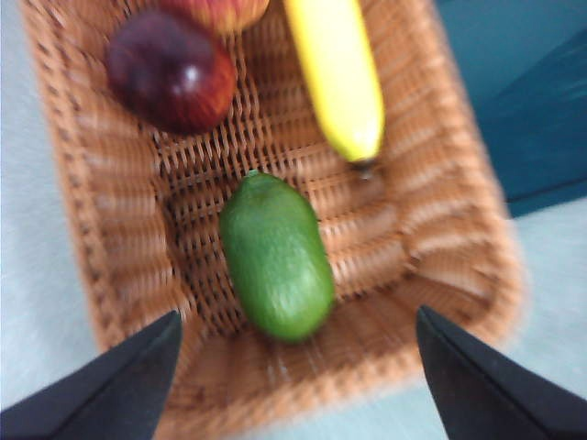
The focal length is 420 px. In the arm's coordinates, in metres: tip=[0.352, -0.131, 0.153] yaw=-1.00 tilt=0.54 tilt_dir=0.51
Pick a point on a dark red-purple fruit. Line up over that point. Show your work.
Dark red-purple fruit: at (171, 75)
Where the gripper would land: (297, 312)
Gap right in the picture ≈ -0.058 m
Gap up in the picture ≈ 0.110 m
Picture right, in the arm's axes = (cos(yaw), sin(yaw)) = (cos(-1.00), sin(-1.00)) = (0.540, -0.841)
Picture up, in the arm's axes = (-sin(yaw), cos(yaw)) = (0.841, 0.540)
Move = gap right × picture right + gap up × picture up = -0.058 × (0.540, -0.841) + 0.110 × (0.841, 0.540) = (0.061, 0.108) m
New position = tip + move = (0.352, -0.131) + (0.061, 0.108) = (0.413, -0.023) m
Length of the move = √(0.061² + 0.108²) = 0.124 m
Lined up before moving (within 0.02 m)? 0.124 ≥ 0.02, so no
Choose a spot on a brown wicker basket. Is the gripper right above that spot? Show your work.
Brown wicker basket: at (416, 234)
Where the gripper would land: (297, 312)
Gap right in the picture ≈ 0.071 m
Gap up in the picture ≈ 0.044 m
Picture right, in the arm's axes = (cos(yaw), sin(yaw)) = (cos(-1.00), sin(-1.00)) = (0.540, -0.841)
Picture up, in the arm's axes = (-sin(yaw), cos(yaw)) = (0.841, 0.540)
Move = gap right × picture right + gap up × picture up = 0.071 × (0.540, -0.841) + 0.044 × (0.841, 0.540) = (0.075, -0.036) m
New position = tip + move = (0.352, -0.131) + (0.075, -0.036) = (0.427, -0.167) m
Length of the move = √(0.075² + (-0.036)²) = 0.083 m
Lined up (within 0.02 m)? 0.083 ≥ 0.02, so no
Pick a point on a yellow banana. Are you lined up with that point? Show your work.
Yellow banana: at (328, 31)
Where the gripper would land: (297, 312)
Gap right in the picture ≈ 0.018 m
Gap up in the picture ≈ 0.146 m
Picture right, in the arm's axes = (cos(yaw), sin(yaw)) = (cos(-1.00), sin(-1.00)) = (0.540, -0.841)
Picture up, in the arm's axes = (-sin(yaw), cos(yaw)) = (0.841, 0.540)
Move = gap right × picture right + gap up × picture up = 0.018 × (0.540, -0.841) + 0.146 × (0.841, 0.540) = (0.133, 0.064) m
New position = tip + move = (0.352, -0.131) + (0.133, 0.064) = (0.485, -0.067) m
Length of the move = √(0.133² + 0.064²) = 0.148 m
Lined up (within 0.02 m)? 0.148 ≥ 0.02, so no
